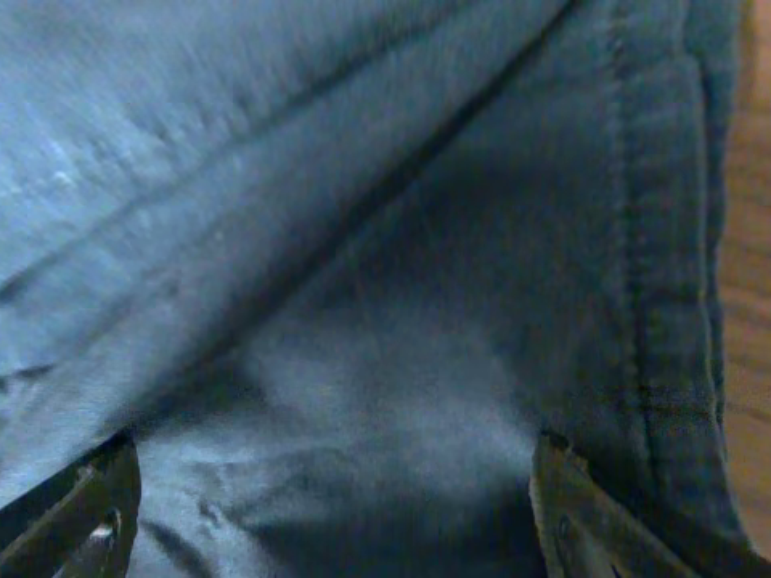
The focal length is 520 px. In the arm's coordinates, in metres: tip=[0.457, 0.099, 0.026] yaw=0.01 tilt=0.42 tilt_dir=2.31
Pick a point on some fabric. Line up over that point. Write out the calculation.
Fabric: at (297, 233)
Where the gripper would land: (365, 423)
Gap right in the image: about -0.016 m
Gap up in the image: about 0.044 m
Image right, in the arm's axes = (cos(yaw), sin(yaw)) = (cos(0.01), sin(0.01)) = (1.000, 0.010)
Image up, in the arm's axes = (-sin(yaw), cos(yaw)) = (-0.010, 1.000)
Move = gap right * image right + gap up * image up = -0.016 * (1.000, 0.010) + 0.044 * (-0.010, 1.000) = (-0.016, 0.044) m
New position = tip + move = (0.457, 0.099) + (-0.016, 0.044) = (0.441, 0.143) m
Length of the move = sqrt((-0.016)^2 + 0.044^2) = 0.047 m
Lined up before moving (within 0.02 m)? 0.047 >= 0.02, so no
